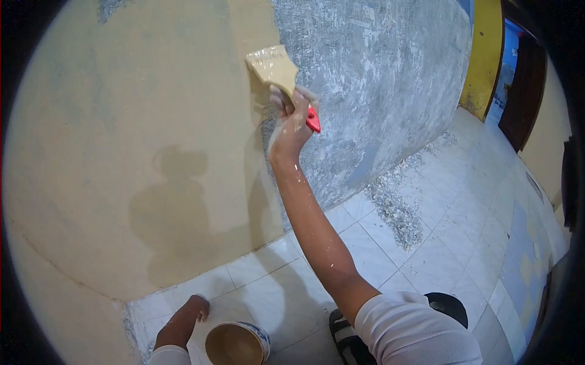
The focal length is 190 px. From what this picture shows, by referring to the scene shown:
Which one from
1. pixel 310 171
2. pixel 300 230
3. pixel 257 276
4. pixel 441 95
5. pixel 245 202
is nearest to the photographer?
pixel 300 230

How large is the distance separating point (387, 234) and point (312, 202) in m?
0.62

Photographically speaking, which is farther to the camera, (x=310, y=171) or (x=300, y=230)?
(x=310, y=171)

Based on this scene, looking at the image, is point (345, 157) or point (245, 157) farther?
point (345, 157)

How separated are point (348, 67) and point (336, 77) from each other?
51 mm

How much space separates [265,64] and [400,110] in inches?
25.31

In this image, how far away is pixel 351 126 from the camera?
1.837ft

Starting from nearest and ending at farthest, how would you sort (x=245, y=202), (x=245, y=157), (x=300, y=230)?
1. (x=300, y=230)
2. (x=245, y=157)
3. (x=245, y=202)

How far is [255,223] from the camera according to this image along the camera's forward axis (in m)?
0.63

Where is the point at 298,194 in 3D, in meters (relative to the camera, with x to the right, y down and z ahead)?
(0.014, 0.017, 0.308)

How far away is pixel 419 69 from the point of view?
536mm

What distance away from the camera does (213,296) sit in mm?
605

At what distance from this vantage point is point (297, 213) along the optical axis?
317 millimetres

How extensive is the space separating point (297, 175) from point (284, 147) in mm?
50

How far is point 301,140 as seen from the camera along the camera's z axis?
285 millimetres

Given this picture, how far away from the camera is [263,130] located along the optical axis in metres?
0.41

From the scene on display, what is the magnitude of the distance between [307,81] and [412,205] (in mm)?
823

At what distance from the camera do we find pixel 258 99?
351 millimetres

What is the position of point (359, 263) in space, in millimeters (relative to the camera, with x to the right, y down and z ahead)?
(280, 320, 672)

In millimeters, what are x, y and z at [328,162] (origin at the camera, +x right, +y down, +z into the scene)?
(128, -73, 621)

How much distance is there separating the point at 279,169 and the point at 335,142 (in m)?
0.33

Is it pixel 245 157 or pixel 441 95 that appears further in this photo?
pixel 441 95

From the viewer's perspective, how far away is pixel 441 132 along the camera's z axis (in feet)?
4.05
